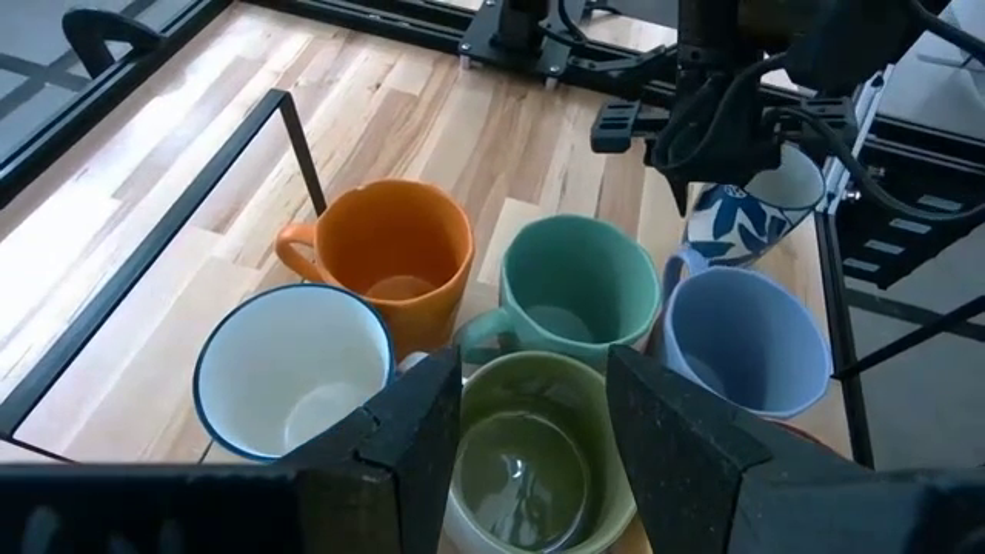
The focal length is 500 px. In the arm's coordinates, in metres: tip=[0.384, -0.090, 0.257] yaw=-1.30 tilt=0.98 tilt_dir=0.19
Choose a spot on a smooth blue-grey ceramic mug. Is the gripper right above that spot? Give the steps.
Smooth blue-grey ceramic mug: pixel (736, 339)
Where the gripper would land: (469, 549)
Offset right in the picture ≈ 0.155 m
Offset up in the picture ≈ 0.103 m
Picture right, in the arm's axes = (cos(yaw), sin(yaw)) = (cos(-1.30), sin(-1.30)) = (0.267, -0.964)
Picture up, in the arm's axes = (-sin(yaw), cos(yaw)) = (0.964, 0.267)
Move = offset right × picture right + offset up × picture up = 0.155 × (0.267, -0.964) + 0.103 × (0.964, 0.267) = (0.141, -0.122) m
Goal = tip + move = (0.384, -0.090) + (0.141, -0.122) = (0.525, -0.212) m
Length of the move = √(0.141² + (-0.122)²) = 0.186 m
Lined up (within 0.02 m)? 0.186 ≥ 0.02, so no
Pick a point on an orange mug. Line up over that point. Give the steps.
Orange mug: pixel (388, 237)
Where the gripper would land: (469, 549)
Offset right in the picture ≈ -0.063 m
Offset up in the picture ≈ 0.161 m
Picture right, in the arm's axes = (cos(yaw), sin(yaw)) = (cos(-1.30), sin(-1.30)) = (0.267, -0.964)
Picture up, in the arm's axes = (-sin(yaw), cos(yaw)) = (0.964, 0.267)
Move = offset right × picture right + offset up × picture up = -0.063 × (0.267, -0.964) + 0.161 × (0.964, 0.267) = (0.138, 0.104) m
Goal = tip + move = (0.384, -0.090) + (0.138, 0.104) = (0.522, 0.014) m
Length of the move = √(0.138² + 0.104²) = 0.173 m
Lined up before moving (within 0.02 m)? 0.173 ≥ 0.02, so no
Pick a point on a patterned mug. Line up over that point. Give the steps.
Patterned mug: pixel (741, 220)
Where the gripper would land: (469, 549)
Offset right in the picture ≈ 0.204 m
Offset up in the picture ≈ 0.223 m
Picture right, in the arm's axes = (cos(yaw), sin(yaw)) = (cos(-1.30), sin(-1.30)) = (0.267, -0.964)
Picture up, in the arm's axes = (-sin(yaw), cos(yaw)) = (0.964, 0.267)
Move = offset right × picture right + offset up × picture up = 0.204 × (0.267, -0.964) + 0.223 × (0.964, 0.267) = (0.269, -0.137) m
Goal = tip + move = (0.384, -0.090) + (0.269, -0.137) = (0.653, -0.227) m
Length of the move = √(0.269² + (-0.137)²) = 0.302 m
Lined up before moving (within 0.02 m)? 0.302 ≥ 0.02, so no
